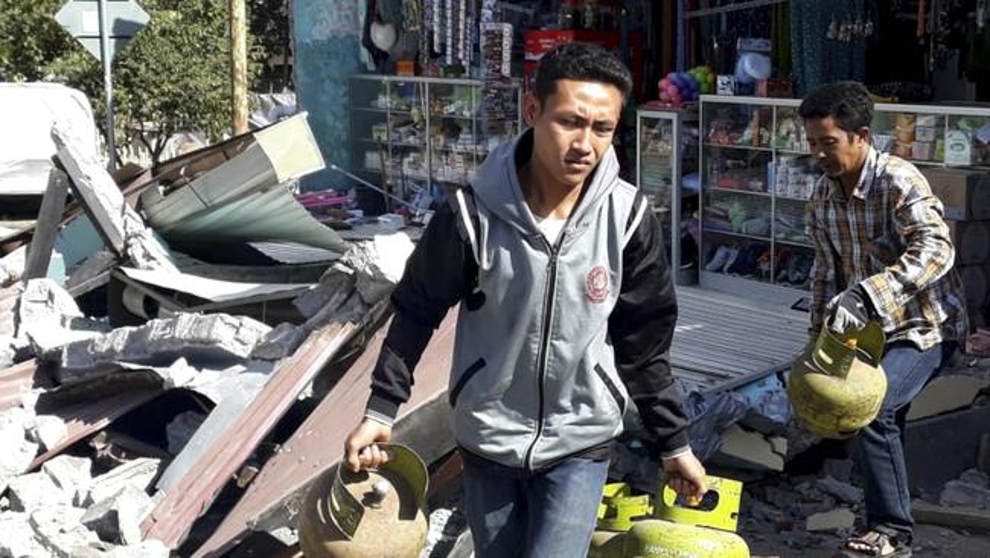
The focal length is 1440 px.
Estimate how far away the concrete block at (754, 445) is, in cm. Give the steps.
Endpoints: (720, 442), (785, 456)
Real size ≈ 29.3 cm
Size in pixels = √((785 - 720)² + (456 - 442)²) = 66 px
Distance = focal length · real size / size in pixels = 1440 · 29.3 / 66 = 639.3 cm
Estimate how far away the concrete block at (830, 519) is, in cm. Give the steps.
Endpoints: (804, 522), (855, 517)
Real size ≈ 21.5 cm
Size in pixels = √((855 - 804)² + (522 - 517)²) = 51 px
Distance = focal length · real size / size in pixels = 1440 · 21.5 / 51 = 607.1 cm
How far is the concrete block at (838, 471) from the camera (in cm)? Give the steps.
Endpoints: (822, 470), (852, 470)
Real size ≈ 13.3 cm
Size in pixels = 852 - 822 = 30 px
Distance = focal length · real size / size in pixels = 1440 · 13.3 / 30 = 638.4 cm
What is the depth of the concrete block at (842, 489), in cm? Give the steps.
Endpoints: (816, 480), (862, 499)
Real size ≈ 22.0 cm
Size in pixels = √((862 - 816)² + (499 - 480)²) = 50 px
Distance = focal length · real size / size in pixels = 1440 · 22.0 / 50 = 633.6 cm
